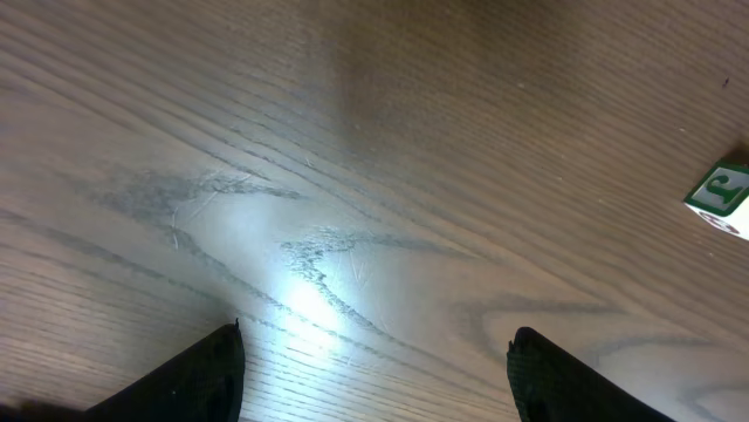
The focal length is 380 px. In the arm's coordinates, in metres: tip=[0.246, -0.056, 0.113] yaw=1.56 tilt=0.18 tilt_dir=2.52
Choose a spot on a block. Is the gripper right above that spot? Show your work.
Block: at (716, 198)
Spot straight below the gripper: (352, 204)
Offset right in the picture ≈ 0.205 m
Offset up in the picture ≈ 0.006 m
Picture right, in the arm's axes = (cos(yaw), sin(yaw)) = (cos(1.56), sin(1.56)) = (0.011, 1.000)
Picture up, in the arm's axes = (-sin(yaw), cos(yaw)) = (-1.000, 0.011)
Move = offset right · picture right + offset up · picture up = 0.205 · (0.011, 1.000) + 0.006 · (-1.000, 0.011) = (-0.004, 0.205) m
Target = tip + move = (0.246, -0.056) + (-0.004, 0.205) = (0.242, 0.149) m
Distance to move = √((-0.004)² + 0.205²) = 0.205 m
Lined up (within 0.02 m)? 0.205 ≥ 0.02, so no
